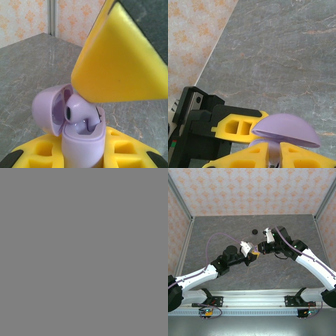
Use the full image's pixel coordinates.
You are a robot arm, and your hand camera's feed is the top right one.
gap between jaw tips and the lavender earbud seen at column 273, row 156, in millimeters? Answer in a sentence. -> The gap from the gripper tips to the lavender earbud seen at column 273, row 156 is around 8mm.
